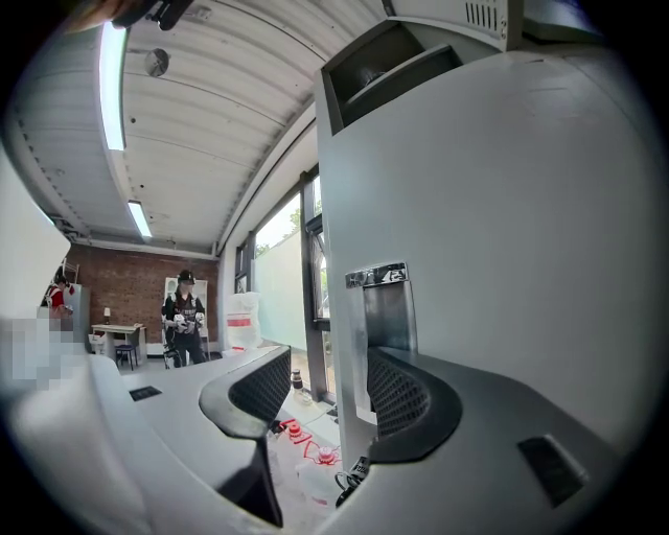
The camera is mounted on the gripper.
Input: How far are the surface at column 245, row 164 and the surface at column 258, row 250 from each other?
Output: ~52.4 in
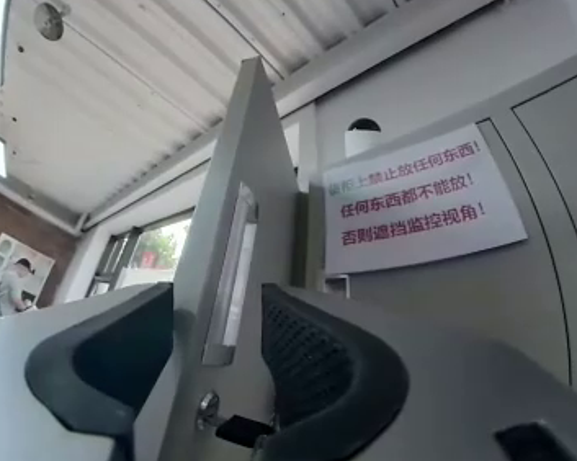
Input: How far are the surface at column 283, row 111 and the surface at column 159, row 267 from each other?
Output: ~72.4 in
